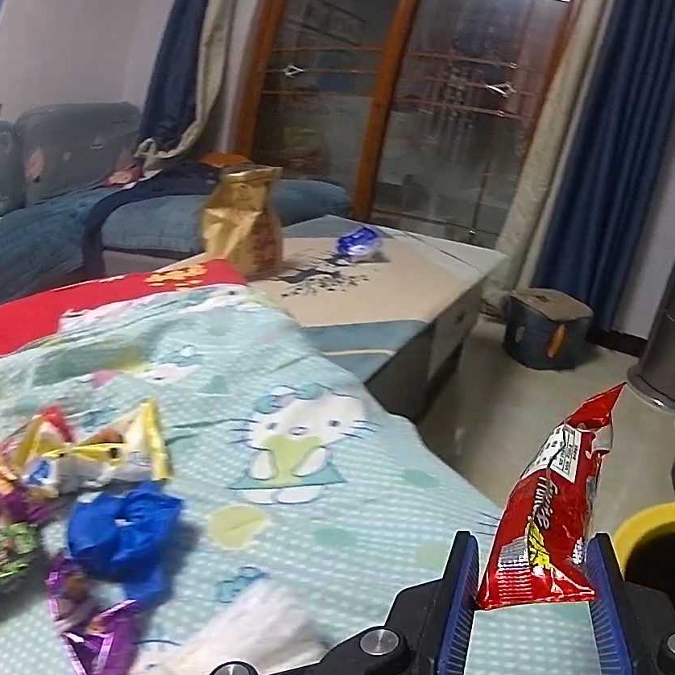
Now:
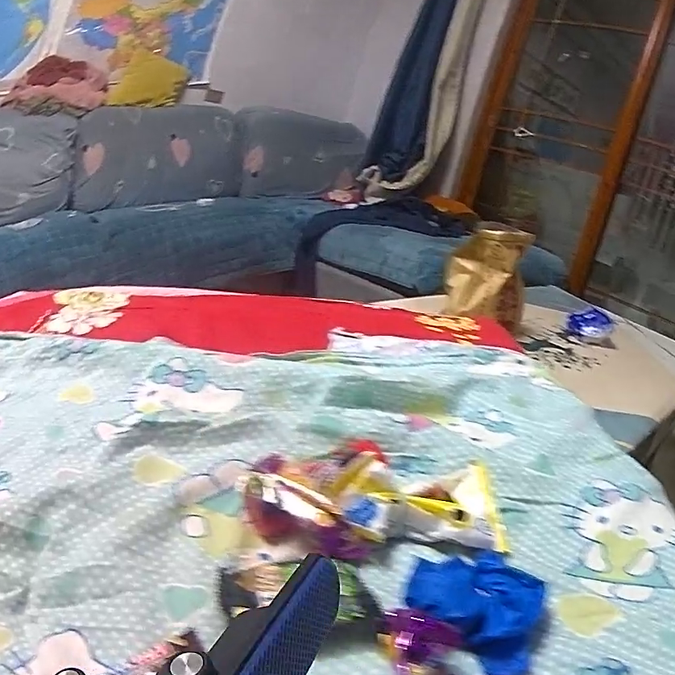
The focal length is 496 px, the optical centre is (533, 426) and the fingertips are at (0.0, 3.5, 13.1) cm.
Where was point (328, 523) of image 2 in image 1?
[9, 490]
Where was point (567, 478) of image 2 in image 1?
[242, 393]
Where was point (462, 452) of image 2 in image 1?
[137, 393]
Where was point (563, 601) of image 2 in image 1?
[214, 516]
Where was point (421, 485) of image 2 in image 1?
[93, 434]
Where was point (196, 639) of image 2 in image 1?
out of view
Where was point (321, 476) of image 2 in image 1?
[8, 451]
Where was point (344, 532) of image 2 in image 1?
[23, 495]
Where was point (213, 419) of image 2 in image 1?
out of view
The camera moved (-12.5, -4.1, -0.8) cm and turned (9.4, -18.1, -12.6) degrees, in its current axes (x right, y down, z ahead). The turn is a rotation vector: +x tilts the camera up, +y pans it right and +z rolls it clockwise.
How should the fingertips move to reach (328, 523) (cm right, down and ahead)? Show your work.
In image 1: (9, 490)
Lens distortion: too large to triangulate
Estimated depth ≈ 23.6 cm
Right of the camera ≈ -10.5 cm
Down from the camera ≈ 5.0 cm
Offset = (right, down, depth) − fingertips = (-10.5, 5.0, 23.6) − (0.0, 3.5, 13.1) = (-10.5, 1.5, 10.5) cm
Between the fingers? no
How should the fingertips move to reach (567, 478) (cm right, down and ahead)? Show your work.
In image 1: (242, 393)
Lens distortion: too large to triangulate
Estimated depth ≈ 37.6 cm
Right of the camera = (x − centre x) × depth / focal length = (567 − 533) × 37.6 / 496 = 2.6 cm
Down from the camera = (y − centre y) × depth / focal length = (478 − 426) × 37.6 / 496 = 3.9 cm
Offset = (right, down, depth) − fingertips = (2.6, 3.9, 37.6) − (0.0, 3.5, 13.1) = (2.6, 0.4, 24.5) cm
Between the fingers? no
